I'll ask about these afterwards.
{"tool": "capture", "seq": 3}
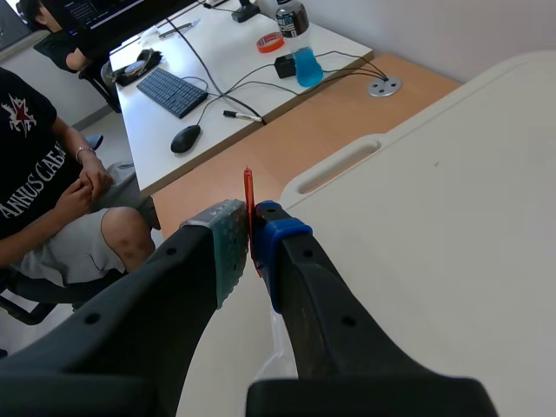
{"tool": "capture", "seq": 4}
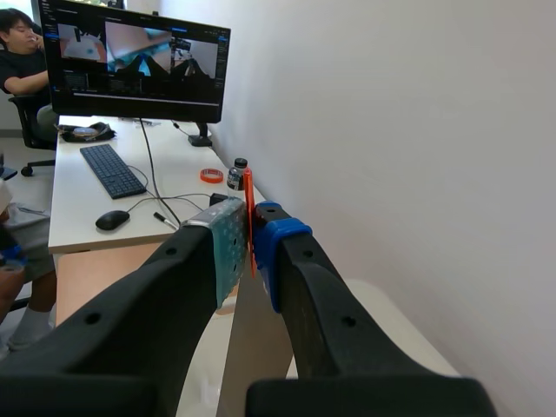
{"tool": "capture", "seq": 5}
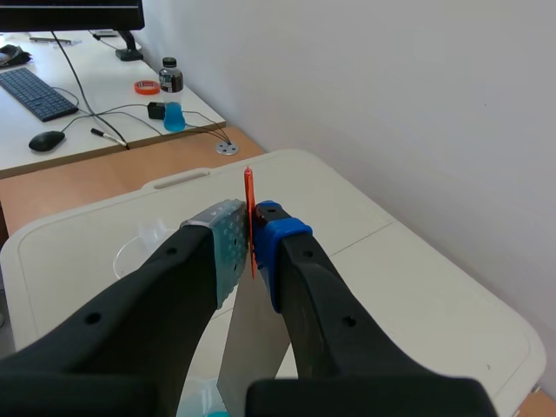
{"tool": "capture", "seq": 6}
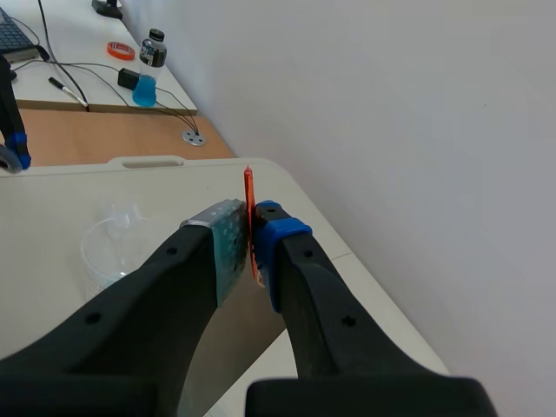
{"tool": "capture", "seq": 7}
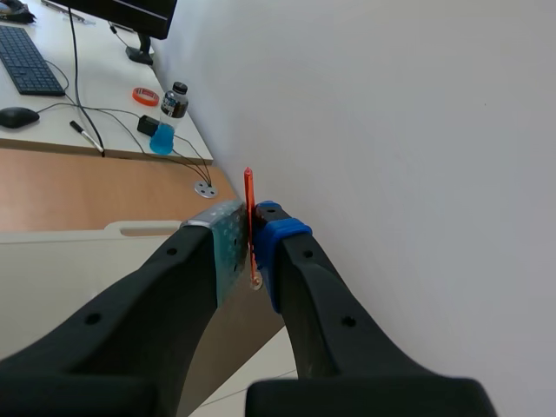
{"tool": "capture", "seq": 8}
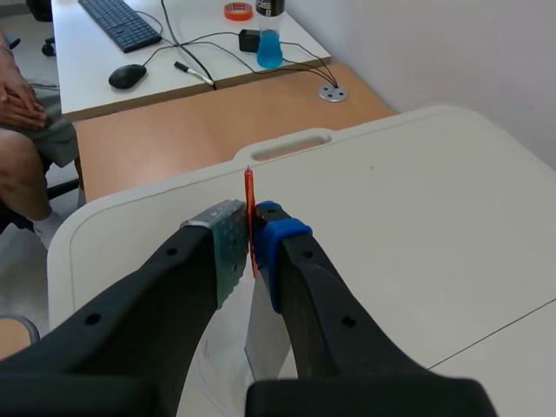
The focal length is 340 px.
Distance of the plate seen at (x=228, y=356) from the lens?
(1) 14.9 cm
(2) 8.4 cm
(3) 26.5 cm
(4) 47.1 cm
(3) 26.5 cm
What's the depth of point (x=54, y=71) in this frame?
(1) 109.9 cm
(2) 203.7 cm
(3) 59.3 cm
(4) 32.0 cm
(2) 203.7 cm
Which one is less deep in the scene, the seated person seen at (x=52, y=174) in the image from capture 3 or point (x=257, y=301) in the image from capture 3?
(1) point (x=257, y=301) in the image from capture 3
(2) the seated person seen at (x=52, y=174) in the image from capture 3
(1) point (x=257, y=301) in the image from capture 3
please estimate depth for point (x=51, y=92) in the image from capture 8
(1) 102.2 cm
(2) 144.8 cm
(1) 102.2 cm
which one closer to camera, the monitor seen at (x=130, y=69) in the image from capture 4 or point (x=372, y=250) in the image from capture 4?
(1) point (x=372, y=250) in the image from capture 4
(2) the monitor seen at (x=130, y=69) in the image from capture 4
(1) point (x=372, y=250) in the image from capture 4
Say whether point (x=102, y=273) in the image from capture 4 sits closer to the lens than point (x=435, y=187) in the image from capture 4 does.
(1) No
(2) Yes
(1) No
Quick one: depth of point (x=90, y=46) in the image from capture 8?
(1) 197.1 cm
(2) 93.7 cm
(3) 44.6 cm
(2) 93.7 cm
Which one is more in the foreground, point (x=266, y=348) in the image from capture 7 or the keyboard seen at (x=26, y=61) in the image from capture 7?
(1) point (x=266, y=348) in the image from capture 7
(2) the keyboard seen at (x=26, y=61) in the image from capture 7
(1) point (x=266, y=348) in the image from capture 7
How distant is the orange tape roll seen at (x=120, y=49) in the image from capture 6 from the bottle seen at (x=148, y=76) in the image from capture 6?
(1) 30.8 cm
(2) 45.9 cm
(1) 30.8 cm
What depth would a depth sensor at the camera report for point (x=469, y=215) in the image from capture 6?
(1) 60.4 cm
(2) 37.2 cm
(1) 60.4 cm
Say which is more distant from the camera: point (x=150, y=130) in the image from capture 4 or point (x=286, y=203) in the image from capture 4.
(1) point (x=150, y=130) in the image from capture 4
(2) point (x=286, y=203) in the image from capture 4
(1) point (x=150, y=130) in the image from capture 4
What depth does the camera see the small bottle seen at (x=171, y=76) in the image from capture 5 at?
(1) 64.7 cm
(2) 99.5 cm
(2) 99.5 cm
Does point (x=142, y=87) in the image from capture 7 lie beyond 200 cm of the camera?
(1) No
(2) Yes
(1) No
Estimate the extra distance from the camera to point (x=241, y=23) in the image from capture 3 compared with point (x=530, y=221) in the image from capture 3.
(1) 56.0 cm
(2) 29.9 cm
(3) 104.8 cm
(3) 104.8 cm
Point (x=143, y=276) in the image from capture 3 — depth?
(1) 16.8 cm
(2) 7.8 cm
(2) 7.8 cm
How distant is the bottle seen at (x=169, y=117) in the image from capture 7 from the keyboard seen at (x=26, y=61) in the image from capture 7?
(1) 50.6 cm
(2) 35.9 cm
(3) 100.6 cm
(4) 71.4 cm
(1) 50.6 cm
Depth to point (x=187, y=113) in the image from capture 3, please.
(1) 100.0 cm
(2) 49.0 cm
(1) 100.0 cm
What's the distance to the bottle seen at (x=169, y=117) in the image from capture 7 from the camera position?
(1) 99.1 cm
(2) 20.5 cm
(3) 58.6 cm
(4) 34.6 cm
(1) 99.1 cm
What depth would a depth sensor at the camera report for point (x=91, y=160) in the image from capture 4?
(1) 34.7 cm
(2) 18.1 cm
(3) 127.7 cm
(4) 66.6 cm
(3) 127.7 cm
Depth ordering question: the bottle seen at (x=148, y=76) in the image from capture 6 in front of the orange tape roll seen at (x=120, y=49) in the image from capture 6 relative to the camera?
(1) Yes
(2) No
(1) Yes
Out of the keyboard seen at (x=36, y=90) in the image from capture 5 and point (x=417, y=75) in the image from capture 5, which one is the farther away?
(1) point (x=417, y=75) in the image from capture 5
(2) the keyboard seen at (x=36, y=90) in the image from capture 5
(2) the keyboard seen at (x=36, y=90) in the image from capture 5
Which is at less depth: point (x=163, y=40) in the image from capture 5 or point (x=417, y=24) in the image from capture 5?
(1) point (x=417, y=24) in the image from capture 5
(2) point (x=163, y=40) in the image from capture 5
(1) point (x=417, y=24) in the image from capture 5
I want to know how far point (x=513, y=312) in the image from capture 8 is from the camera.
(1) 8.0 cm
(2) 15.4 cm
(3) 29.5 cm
(3) 29.5 cm
